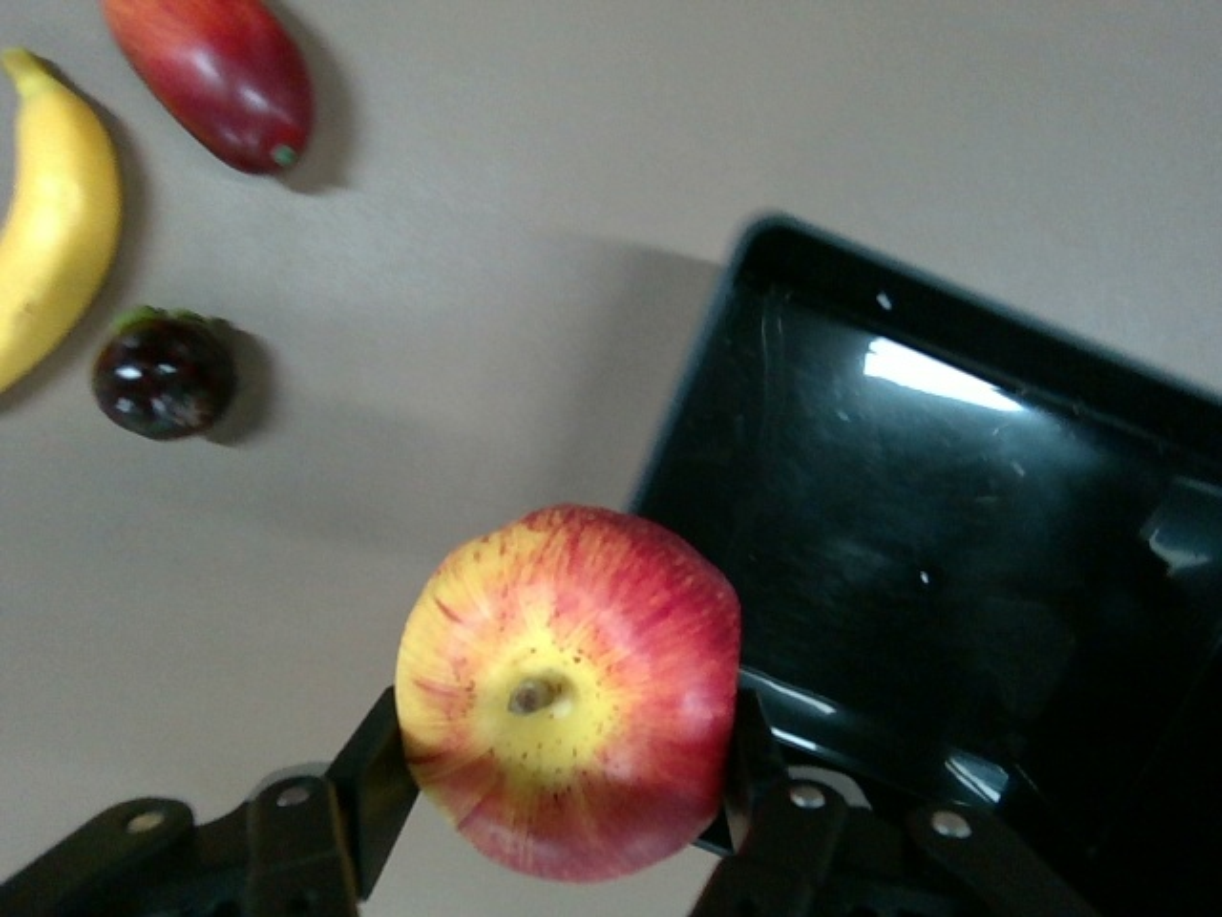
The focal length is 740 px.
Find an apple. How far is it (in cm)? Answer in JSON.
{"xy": [566, 669], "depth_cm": 12.6}
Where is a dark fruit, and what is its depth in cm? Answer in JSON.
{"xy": [163, 373], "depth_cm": 34.0}
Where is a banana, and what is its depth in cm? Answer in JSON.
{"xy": [65, 211], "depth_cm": 34.6}
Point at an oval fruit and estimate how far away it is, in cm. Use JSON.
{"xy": [222, 65], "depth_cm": 31.1}
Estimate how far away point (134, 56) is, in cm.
31.8
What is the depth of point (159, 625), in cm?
41.5
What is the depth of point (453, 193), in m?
0.36
